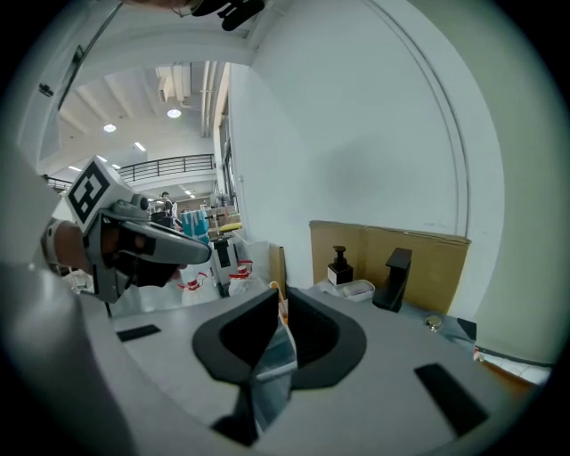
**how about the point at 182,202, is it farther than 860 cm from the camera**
Nope

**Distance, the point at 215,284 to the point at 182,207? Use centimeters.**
Approx. 500 cm

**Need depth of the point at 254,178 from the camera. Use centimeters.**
Approx. 131 cm

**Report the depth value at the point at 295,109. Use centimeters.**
Approx. 60 cm

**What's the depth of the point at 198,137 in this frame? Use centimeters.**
Approx. 442 cm

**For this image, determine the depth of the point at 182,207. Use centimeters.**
Approx. 458 cm

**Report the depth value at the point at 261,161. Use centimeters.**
Approx. 110 cm

